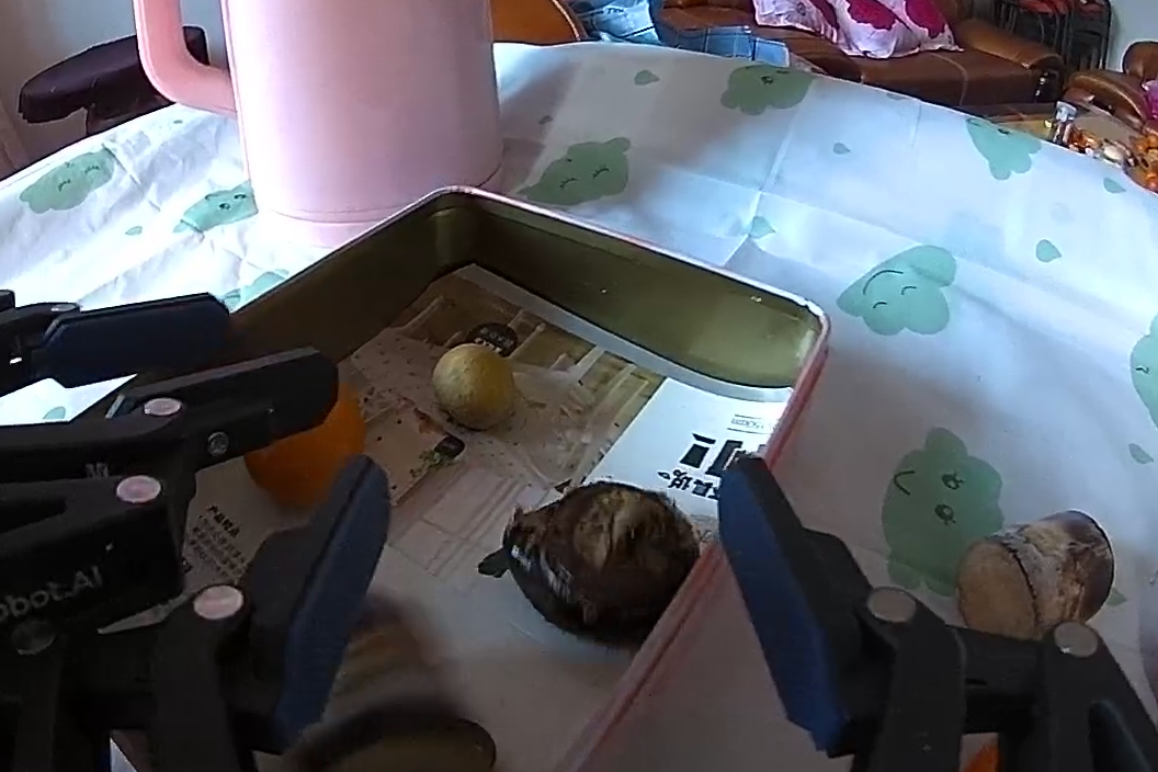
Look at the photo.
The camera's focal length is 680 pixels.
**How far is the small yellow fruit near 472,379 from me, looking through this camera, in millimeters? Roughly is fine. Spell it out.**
Two hundred three millimetres.

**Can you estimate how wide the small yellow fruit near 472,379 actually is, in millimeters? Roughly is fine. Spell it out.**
Twenty-four millimetres.

